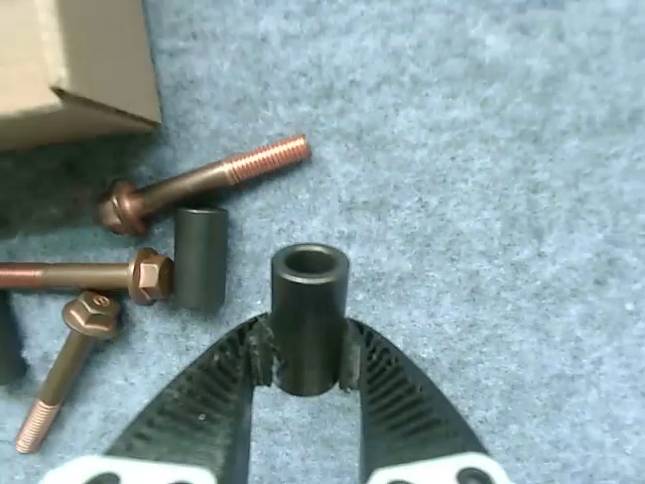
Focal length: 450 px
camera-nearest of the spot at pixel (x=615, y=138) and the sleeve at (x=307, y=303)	the sleeve at (x=307, y=303)
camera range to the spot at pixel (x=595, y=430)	16.5 centimeters
